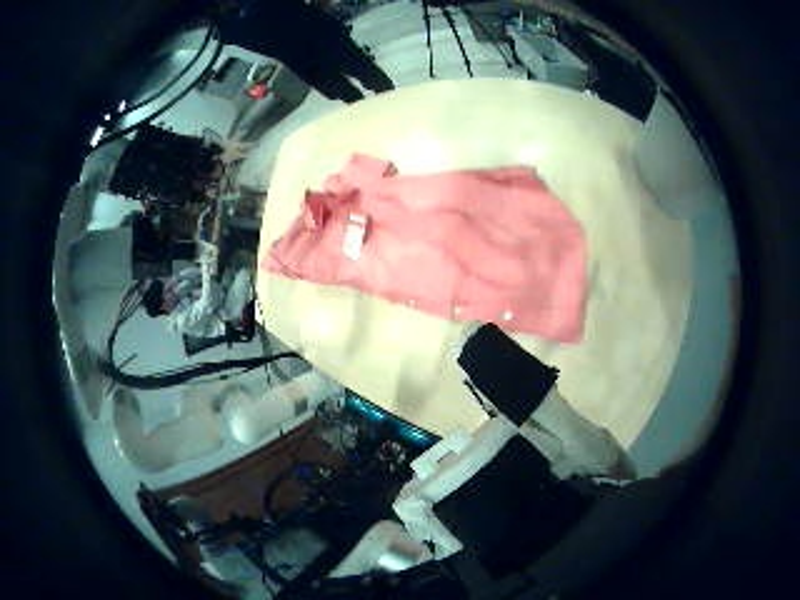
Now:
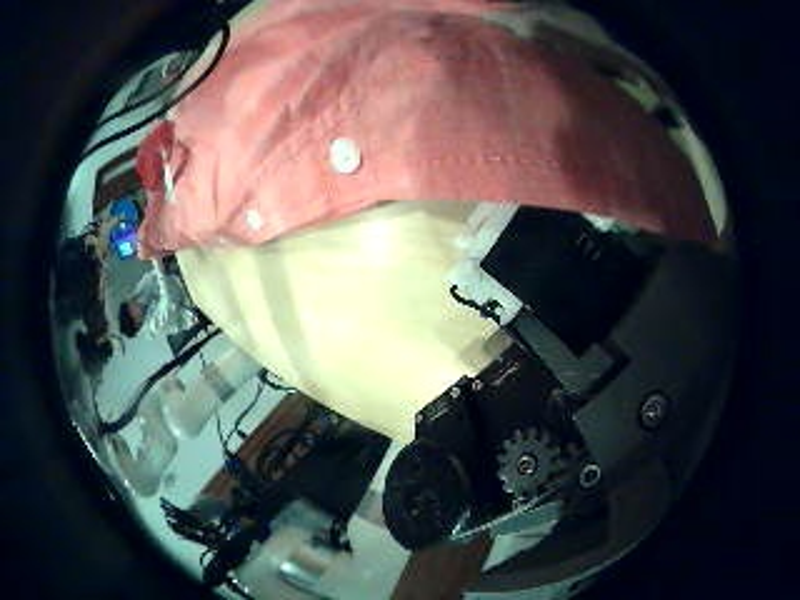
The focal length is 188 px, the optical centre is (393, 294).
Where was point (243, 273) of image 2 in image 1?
[407, 325]
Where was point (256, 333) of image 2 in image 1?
[379, 364]
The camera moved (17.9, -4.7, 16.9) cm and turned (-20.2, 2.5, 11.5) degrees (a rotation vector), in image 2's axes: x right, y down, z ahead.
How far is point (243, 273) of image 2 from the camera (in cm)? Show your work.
In image 1: (407, 325)
Lens distortion: too large to triangulate
Estimated depth ≈ 17.7 cm
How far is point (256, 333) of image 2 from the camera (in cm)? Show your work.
In image 1: (379, 364)
Lens distortion: too large to triangulate
Estimated depth ≈ 24.5 cm
